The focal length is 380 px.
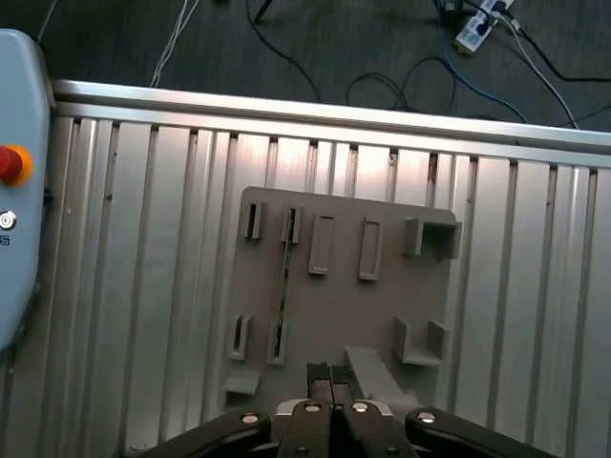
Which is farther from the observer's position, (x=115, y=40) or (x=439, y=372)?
(x=115, y=40)

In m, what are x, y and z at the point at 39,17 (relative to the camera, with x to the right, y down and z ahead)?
(-0.858, -0.705, 1.216)

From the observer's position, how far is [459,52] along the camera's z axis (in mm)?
1205

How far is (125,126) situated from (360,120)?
0.767 ft

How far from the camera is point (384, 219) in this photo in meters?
0.36

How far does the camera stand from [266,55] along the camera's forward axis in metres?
1.21

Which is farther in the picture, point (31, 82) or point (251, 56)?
point (251, 56)

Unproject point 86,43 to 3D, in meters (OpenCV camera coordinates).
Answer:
(-0.706, -0.621, 1.213)

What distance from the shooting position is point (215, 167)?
374 mm

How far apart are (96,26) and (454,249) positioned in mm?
1384

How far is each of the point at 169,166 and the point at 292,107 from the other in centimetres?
13.5

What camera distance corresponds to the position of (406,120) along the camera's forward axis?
371 mm

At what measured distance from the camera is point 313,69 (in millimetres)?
1205

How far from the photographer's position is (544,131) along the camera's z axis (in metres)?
0.37

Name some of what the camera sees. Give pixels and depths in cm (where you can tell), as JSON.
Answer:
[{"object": "ribbed aluminium table", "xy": [144, 287], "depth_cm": 37.0}, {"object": "ram", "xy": [284, 277], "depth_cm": 35.3}, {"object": "grey tray", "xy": [382, 316], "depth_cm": 36.0}, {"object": "red button", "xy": [8, 165]}, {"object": "grey control box", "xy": [14, 191], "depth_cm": 33.3}]

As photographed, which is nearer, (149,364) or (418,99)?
(149,364)

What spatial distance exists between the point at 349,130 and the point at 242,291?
189 mm

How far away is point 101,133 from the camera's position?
375mm
